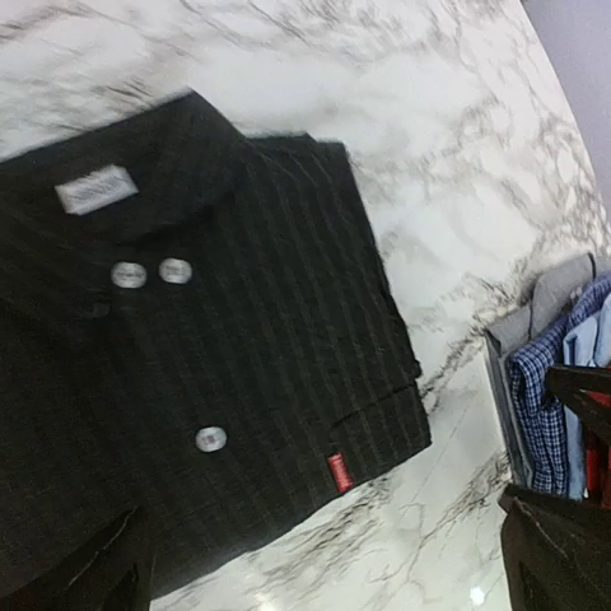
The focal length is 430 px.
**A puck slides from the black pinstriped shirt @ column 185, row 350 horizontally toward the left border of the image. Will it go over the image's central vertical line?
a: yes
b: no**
b

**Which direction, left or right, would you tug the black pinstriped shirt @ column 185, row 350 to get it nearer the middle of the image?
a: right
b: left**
a

